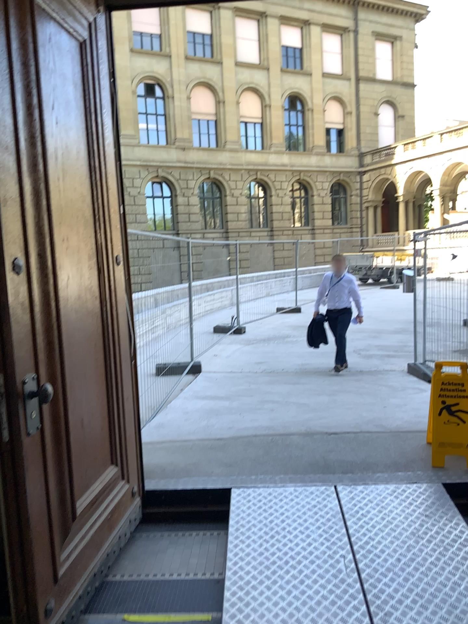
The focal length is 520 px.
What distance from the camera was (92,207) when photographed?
8.03ft

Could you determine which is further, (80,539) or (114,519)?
(114,519)

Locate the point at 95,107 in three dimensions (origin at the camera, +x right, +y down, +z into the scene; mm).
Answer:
(-654, -938, 2459)

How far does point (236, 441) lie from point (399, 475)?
1238mm

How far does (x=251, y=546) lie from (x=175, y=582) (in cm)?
39

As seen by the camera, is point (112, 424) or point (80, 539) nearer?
point (80, 539)

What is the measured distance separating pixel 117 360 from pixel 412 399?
3.04 m

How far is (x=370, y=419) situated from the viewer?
4219 millimetres

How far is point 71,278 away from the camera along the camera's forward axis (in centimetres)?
220

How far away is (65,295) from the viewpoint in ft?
7.05

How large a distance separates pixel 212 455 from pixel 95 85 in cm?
242

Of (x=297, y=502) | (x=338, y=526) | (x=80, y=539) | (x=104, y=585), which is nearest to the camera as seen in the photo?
(x=80, y=539)

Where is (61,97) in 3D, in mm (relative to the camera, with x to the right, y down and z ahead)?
(-720, -869, 2170)

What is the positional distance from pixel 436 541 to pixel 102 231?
220 centimetres

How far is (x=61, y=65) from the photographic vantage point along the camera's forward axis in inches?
85.9

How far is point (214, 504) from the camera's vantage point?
10.0ft

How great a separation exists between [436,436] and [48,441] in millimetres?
2256

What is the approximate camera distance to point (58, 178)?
2.12 m

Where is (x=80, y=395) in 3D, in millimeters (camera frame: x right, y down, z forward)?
(-666, 392, 2264)

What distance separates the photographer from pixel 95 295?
8.11 feet

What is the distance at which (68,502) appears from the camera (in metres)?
2.10

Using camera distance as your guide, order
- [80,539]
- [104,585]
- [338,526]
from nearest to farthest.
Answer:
[80,539]
[104,585]
[338,526]

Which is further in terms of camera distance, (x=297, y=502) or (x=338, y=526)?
(x=297, y=502)
